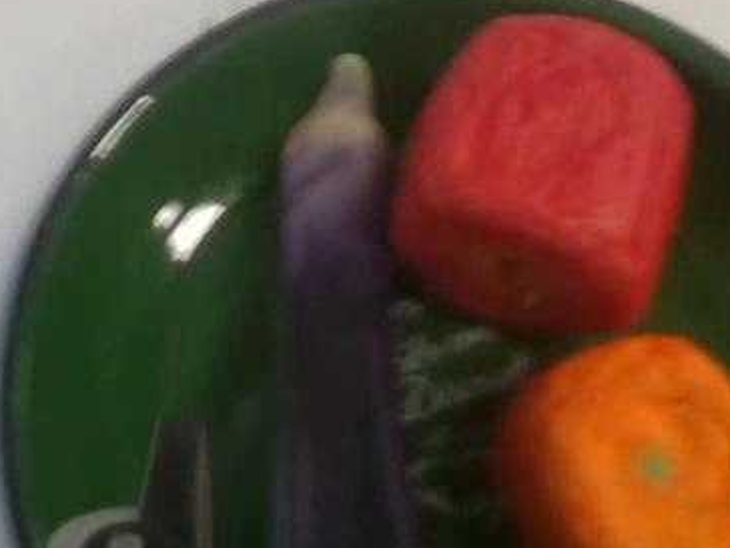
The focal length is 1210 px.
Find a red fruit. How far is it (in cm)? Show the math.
Location: (546, 163)
Opposite edges: (498, 320), (592, 21)
Apparent span = √((592 − 498)² + (320 − 21)²) = 313 px
True span ≈ 7.7 cm
Distance = focal length × true span ÷ apparent span = 1210 × 7.7 ÷ 313 = 29.8 cm
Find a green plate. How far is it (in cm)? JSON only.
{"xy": [145, 324], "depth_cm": 31.9}
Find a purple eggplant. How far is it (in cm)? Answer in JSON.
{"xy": [345, 514], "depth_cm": 26.7}
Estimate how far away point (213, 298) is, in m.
0.325
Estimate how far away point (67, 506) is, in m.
0.293
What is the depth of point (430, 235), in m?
0.287
